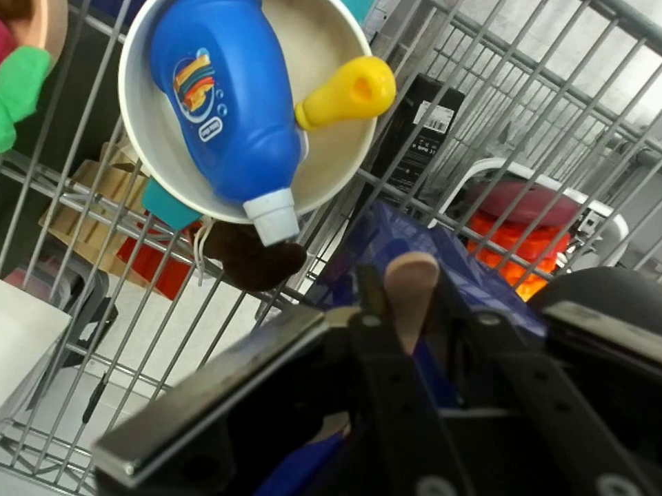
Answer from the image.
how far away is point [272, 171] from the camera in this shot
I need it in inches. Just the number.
9.4

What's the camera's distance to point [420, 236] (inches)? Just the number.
11.4

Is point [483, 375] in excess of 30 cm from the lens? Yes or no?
No

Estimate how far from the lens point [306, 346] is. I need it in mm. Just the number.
117

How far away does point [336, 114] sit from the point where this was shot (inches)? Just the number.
9.4

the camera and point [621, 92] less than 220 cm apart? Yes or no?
Yes

